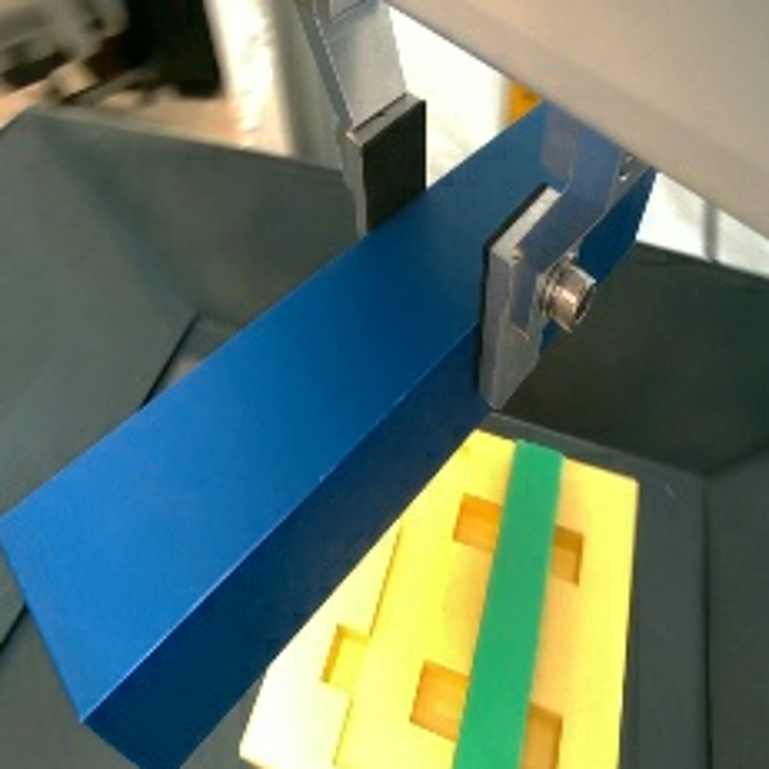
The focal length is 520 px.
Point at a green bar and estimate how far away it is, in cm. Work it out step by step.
Location: (487, 764)
Edges: (481, 638), (537, 647)
Span in the image = √((537 − 481)² + (647 − 638)²) = 57 px
True span ≈ 3.5 cm
Distance = focal length × true span ÷ span in the image = 520 × 3.5 ÷ 57 = 31.9 cm
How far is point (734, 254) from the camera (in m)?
0.429
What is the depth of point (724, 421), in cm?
43.5
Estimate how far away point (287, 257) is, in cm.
49.5
